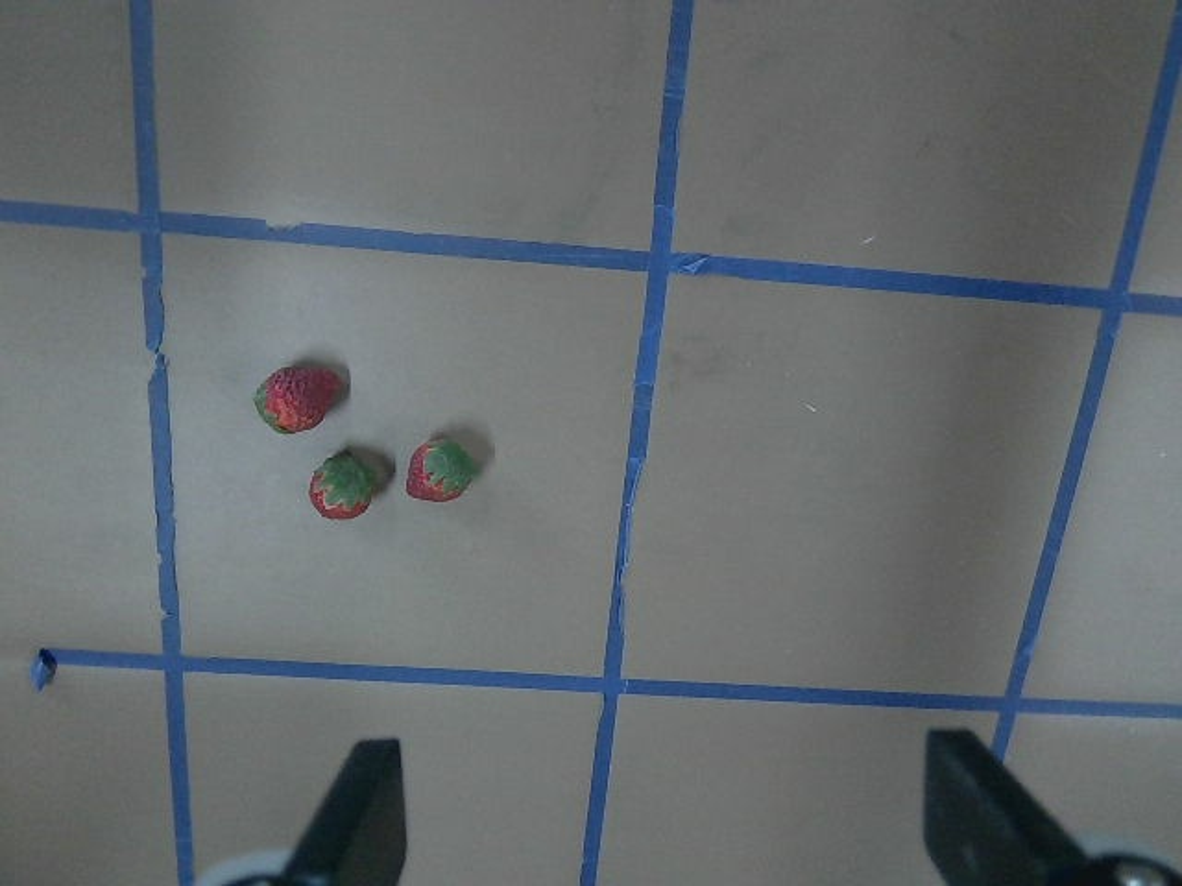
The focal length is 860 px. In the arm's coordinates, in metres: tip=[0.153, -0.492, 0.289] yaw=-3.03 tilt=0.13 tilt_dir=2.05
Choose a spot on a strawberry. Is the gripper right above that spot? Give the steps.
Strawberry: pixel (440, 471)
Going straight down, the gripper lands at: (594, 431)
Offset right in the picture ≈ -0.076 m
Offset up in the picture ≈ -0.012 m
Picture right, in the arm's axes = (cos(yaw), sin(yaw)) = (cos(-3.03), sin(-3.03)) = (-0.994, -0.111)
Picture up, in the arm's axes = (-sin(yaw), cos(yaw)) = (0.111, -0.994)
Move = offset right × picture right + offset up × picture up = -0.076 × (-0.994, -0.111) + (-0.012) × (0.111, -0.994) = (0.074, 0.020) m
New position = tip + move = (0.153, -0.492) + (0.074, 0.020) = (0.227, -0.472) m
Length of the move = √(0.074² + 0.020²) = 0.077 m
Lined up (within 0.02 m)? 0.077 ≥ 0.02, so no
